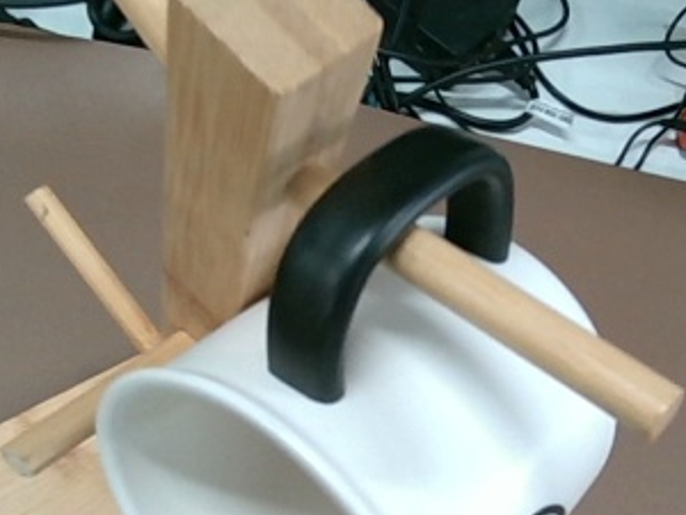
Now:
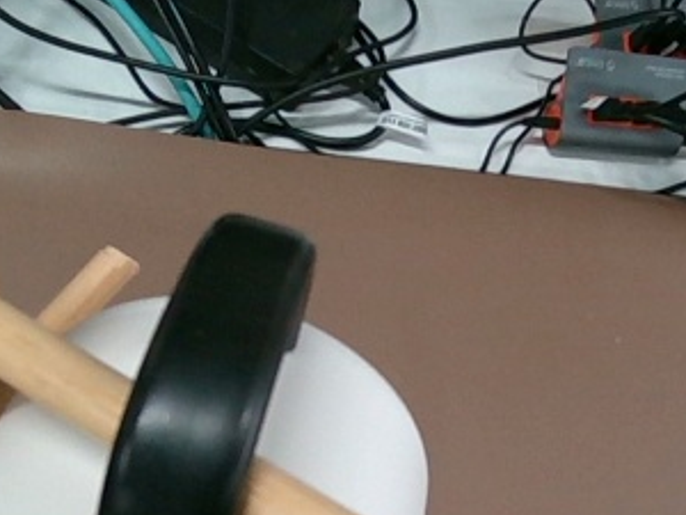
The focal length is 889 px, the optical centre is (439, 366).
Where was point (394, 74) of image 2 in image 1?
[543, 65]
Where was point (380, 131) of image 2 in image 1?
[527, 117]
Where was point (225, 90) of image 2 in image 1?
[393, 63]
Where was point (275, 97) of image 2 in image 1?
[436, 75]
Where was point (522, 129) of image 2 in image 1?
[658, 129]
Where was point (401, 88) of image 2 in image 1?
[548, 79]
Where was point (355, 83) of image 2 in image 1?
[509, 70]
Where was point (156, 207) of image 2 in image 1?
hidden
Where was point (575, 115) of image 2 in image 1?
out of view
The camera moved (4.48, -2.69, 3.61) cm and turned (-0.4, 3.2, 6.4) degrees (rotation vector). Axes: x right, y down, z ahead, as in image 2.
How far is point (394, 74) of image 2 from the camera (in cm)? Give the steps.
In image 1: (543, 65)
Lens distortion: small
Corrected for the turn = (543, 65) rotated by (0.4, -3.2, -6.4) degrees = (459, 52)
Shift in x = 459 - 394 = 65 px
Pixels from centre = 459 - 439 = 20 px
Depth = (focal length * move right - pixels from centre * move ahead) / shift = (889 * 4.48 - 20 * 3.61) / 65 = (3982.72 - 72.2) / 65 = 3910.52 / 65 = 60.2 cm
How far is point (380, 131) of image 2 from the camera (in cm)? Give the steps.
In image 1: (527, 117)
Lens distortion: small
Corrected for the turn = (527, 117) rotated by (0.4, -3.2, -6.4) degrees = (449, 106)
Shift in x = 449 - 380 = 69 px
Pixels from centre = 449 - 439 = 10 px
Depth = (focal length * move right - pixels from centre * move ahead) / shift = (889 * 4.48 - 10 * 3.61) / 69 = (3982.72 - 36.1) / 69 = 3946.62 / 69 = 57.2 cm
